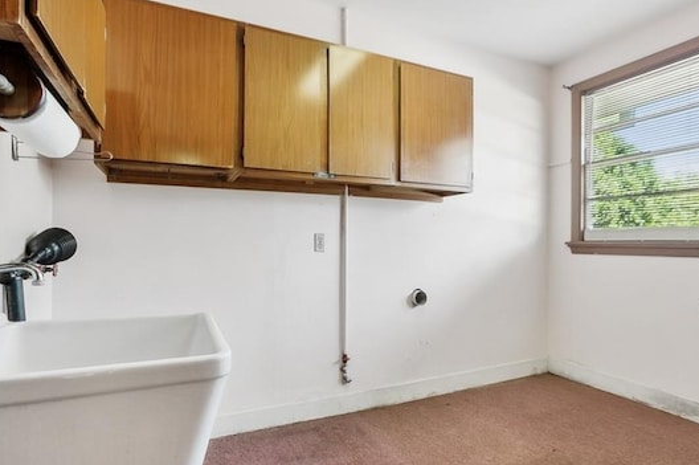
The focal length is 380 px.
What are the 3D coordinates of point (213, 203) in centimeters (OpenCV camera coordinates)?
(-76, -16, 209)

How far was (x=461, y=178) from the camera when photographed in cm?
246

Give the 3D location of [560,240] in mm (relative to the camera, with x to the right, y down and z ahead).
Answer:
(1778, 75, 3241)

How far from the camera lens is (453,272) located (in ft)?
9.25

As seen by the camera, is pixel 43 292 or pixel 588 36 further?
pixel 588 36

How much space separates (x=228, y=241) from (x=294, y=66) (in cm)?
100

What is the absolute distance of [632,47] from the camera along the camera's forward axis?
2.86m

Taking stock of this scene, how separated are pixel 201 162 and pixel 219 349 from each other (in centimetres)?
117

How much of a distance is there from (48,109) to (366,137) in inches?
60.2

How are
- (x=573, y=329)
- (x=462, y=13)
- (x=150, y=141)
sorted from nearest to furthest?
(x=150, y=141) → (x=462, y=13) → (x=573, y=329)

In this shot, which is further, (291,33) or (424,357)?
(424,357)

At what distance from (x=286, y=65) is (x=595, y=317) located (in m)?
2.88

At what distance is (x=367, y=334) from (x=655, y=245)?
2.06 m

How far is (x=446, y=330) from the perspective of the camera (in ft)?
9.10

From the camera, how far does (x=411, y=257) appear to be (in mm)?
2650

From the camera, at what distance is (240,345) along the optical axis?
6.96 ft

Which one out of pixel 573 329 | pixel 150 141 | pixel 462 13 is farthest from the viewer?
pixel 573 329

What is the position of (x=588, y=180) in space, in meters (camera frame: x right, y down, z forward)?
(1.92, -0.41, 3.12)

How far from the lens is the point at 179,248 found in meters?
2.00

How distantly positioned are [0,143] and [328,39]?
184 cm

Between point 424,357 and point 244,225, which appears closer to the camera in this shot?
point 244,225

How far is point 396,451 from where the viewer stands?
193 centimetres

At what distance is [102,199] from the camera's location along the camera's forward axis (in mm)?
1856
